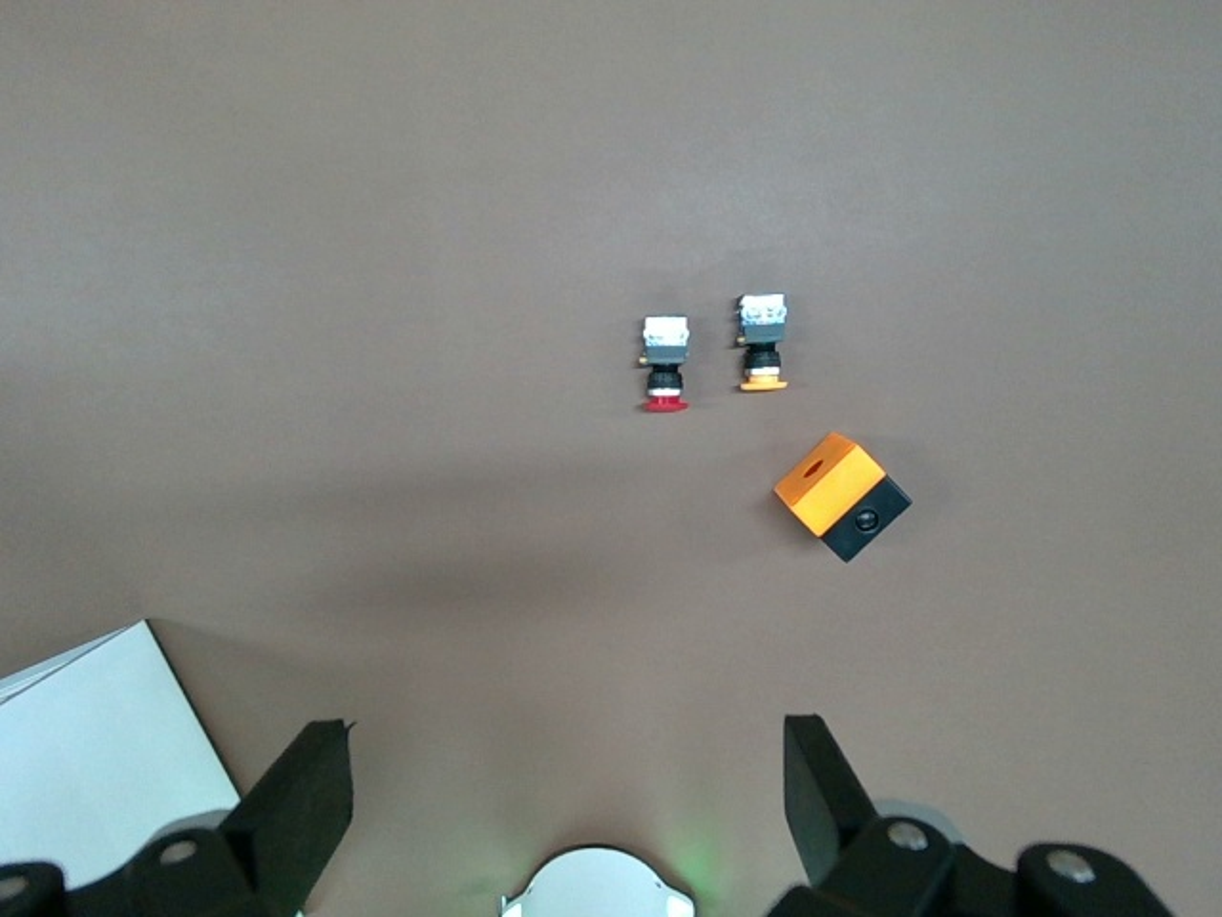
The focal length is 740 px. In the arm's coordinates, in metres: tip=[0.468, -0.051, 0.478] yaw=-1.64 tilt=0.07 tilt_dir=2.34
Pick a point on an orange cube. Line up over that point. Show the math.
Orange cube: at (842, 497)
Going straight down, the gripper lands at: (623, 435)
Error right in the picture ≈ 0.171 m
Error up in the picture ≈ -0.039 m
Picture right, in the arm's axes = (cos(yaw), sin(yaw)) = (cos(-1.64), sin(-1.64)) = (-0.069, -0.998)
Picture up, in the arm's axes = (-sin(yaw), cos(yaw)) = (0.998, -0.069)
Move = error right × picture right + error up × picture up = 0.171 × (-0.069, -0.998) + (-0.039) × (0.998, -0.069) = (-0.051, -0.168) m
New position = tip + move = (0.468, -0.051) + (-0.051, -0.168) = (0.417, -0.219) m
Length of the move = √((-0.051)² + (-0.168)²) = 0.176 m
Lined up before the move (within 0.02 m)? 0.176 ≥ 0.02, so no
